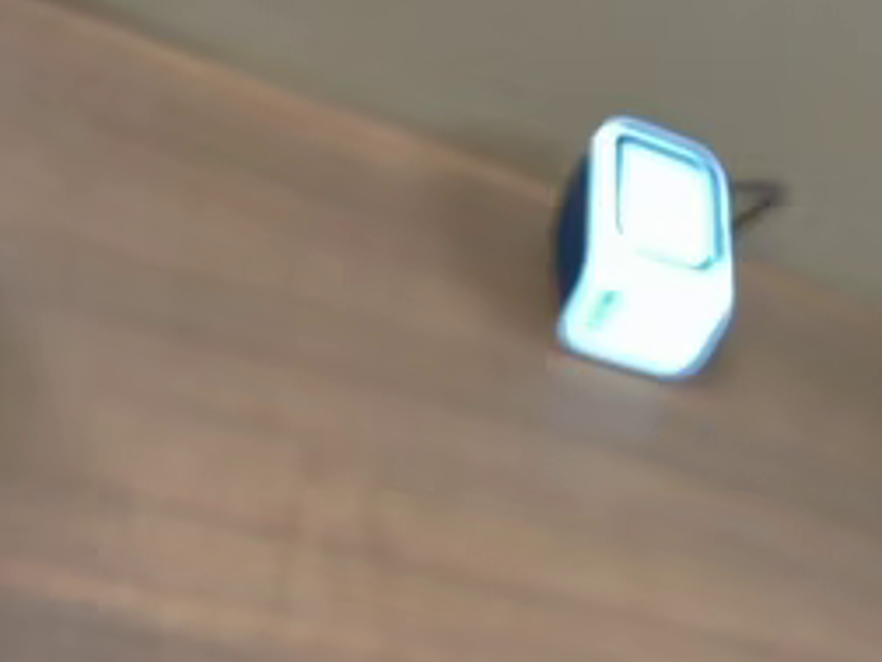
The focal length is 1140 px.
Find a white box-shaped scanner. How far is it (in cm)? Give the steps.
Position in the image: (645, 250)
Opposite edges: (645, 124), (645, 373)
Size in pixels = 373 - 124 = 249 px
Real size ≈ 14.8 cm
Depth = focal length × real size / size in pixels = 1140 × 14.8 / 249 = 67.8 cm
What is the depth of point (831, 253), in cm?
82.2
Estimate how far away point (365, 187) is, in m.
0.670
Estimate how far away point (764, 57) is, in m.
0.718
